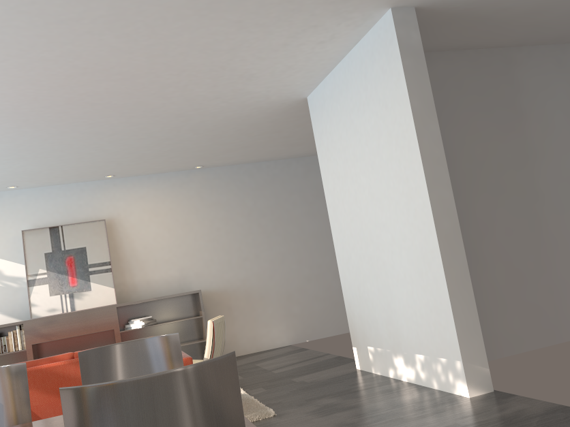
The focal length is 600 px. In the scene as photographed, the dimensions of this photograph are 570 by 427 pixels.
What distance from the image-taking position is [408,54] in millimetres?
4883

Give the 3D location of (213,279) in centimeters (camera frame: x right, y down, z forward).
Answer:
(-117, 108, 993)

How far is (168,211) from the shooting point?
989 cm

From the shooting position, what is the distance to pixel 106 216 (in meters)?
9.62

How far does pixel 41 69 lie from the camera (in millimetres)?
4954

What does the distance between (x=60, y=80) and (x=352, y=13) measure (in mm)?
2560

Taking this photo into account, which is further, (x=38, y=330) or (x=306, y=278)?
(x=306, y=278)

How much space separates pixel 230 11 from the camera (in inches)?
176

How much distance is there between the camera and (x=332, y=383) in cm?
612

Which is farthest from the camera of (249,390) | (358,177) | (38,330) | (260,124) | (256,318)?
(256,318)

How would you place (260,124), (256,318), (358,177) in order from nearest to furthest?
1. (358,177)
2. (260,124)
3. (256,318)

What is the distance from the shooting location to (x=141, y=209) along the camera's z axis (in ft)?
32.1

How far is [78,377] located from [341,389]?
7.94 ft

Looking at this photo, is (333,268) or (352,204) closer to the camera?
(352,204)

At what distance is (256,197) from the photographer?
1032 centimetres

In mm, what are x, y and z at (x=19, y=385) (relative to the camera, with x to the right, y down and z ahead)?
(-1218, 788, 2807)

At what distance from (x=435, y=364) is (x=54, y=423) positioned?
3332 millimetres

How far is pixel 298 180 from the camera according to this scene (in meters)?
10.6

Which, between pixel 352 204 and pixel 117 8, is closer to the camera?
pixel 117 8

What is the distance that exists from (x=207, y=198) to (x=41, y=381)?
571cm

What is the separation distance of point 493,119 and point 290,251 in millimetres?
4872

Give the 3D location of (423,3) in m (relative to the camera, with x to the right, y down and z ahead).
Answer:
(1.13, -1.73, 4.92)

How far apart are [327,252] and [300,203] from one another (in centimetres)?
98
